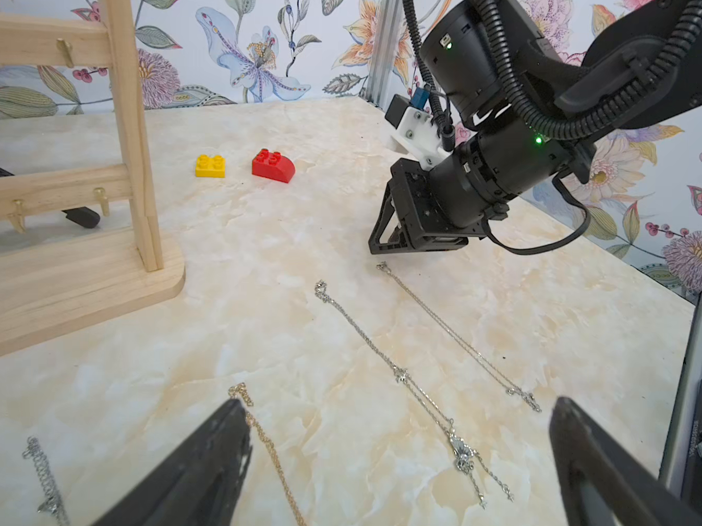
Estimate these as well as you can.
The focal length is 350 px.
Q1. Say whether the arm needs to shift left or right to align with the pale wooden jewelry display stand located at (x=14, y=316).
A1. For the pale wooden jewelry display stand located at (x=14, y=316), it's left.

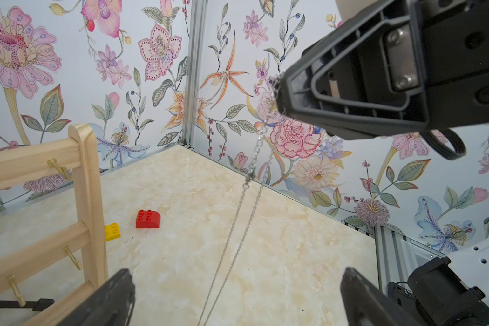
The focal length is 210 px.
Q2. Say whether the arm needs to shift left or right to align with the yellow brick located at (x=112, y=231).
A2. For the yellow brick located at (x=112, y=231), it's left.

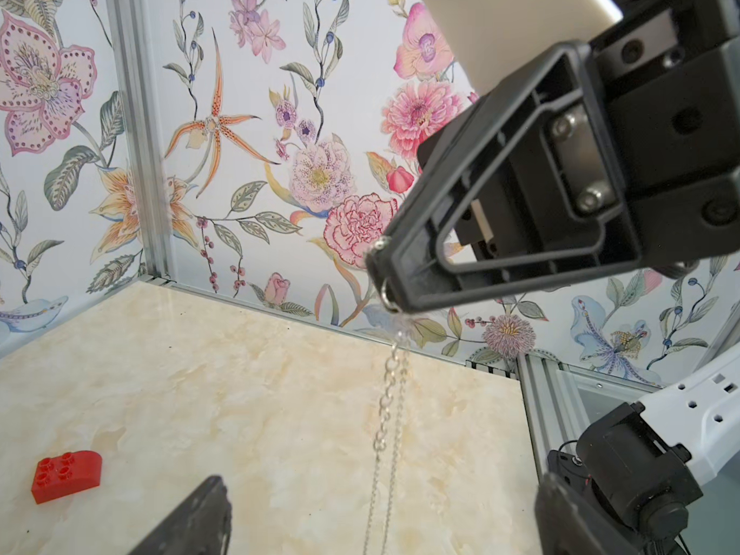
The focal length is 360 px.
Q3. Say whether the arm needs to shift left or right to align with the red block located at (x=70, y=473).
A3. For the red block located at (x=70, y=473), it's left.

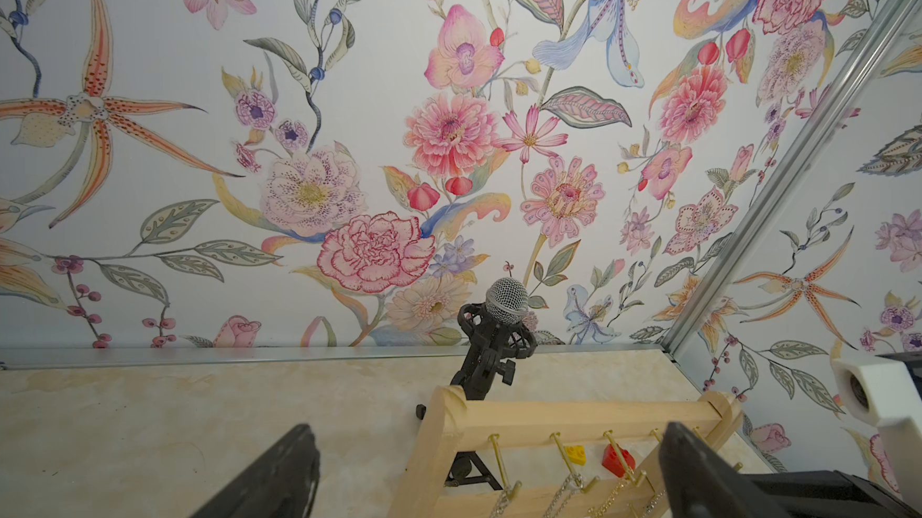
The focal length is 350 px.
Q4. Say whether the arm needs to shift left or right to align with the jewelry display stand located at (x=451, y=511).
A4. For the jewelry display stand located at (x=451, y=511), it's left.

